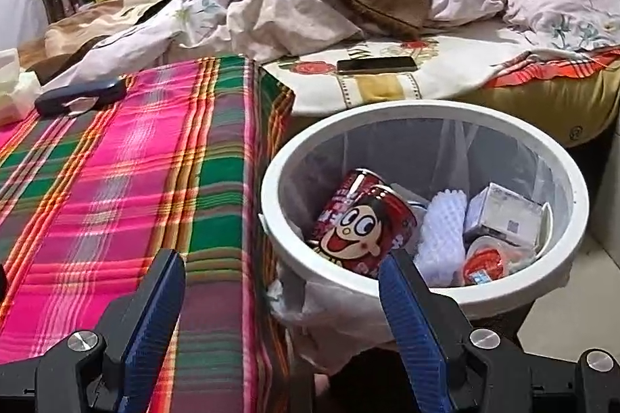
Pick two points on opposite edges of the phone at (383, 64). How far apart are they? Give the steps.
Physical span ≈ 16.0 cm
Edge pixels: (336, 67), (415, 63)
Span in the image = sqrt((415 - 336)^2 + (67 - 63)^2) = 79 px
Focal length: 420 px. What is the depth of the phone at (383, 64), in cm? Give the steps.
Depth = focal length * physical span / span in the image = 420 * 16.0 / 79 = 85.1 cm
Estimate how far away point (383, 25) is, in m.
0.953
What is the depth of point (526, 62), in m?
0.716
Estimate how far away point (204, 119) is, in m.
0.435
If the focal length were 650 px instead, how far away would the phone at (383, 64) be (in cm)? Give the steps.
Depth = focal length * physical span / span in the image = 650 * 16.0 / 79 = 131.6 cm
